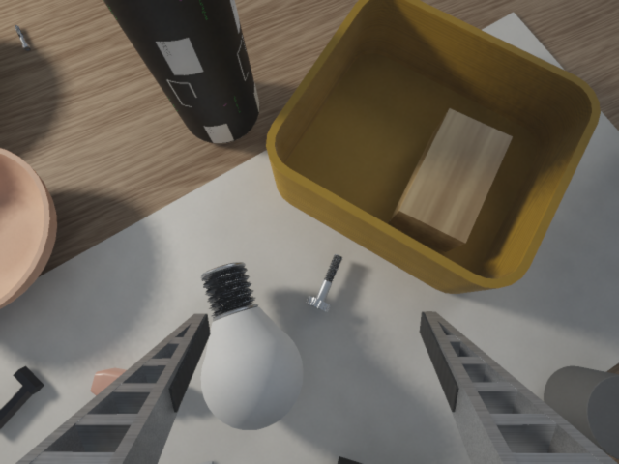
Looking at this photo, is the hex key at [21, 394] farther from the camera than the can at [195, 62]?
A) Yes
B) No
A
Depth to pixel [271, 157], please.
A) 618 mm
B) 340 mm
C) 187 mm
C
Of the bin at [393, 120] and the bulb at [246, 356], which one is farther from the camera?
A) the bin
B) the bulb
A
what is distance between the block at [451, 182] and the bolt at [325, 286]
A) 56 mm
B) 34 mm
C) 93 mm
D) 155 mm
C
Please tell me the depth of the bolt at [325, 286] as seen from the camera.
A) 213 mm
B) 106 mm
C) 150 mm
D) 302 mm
A
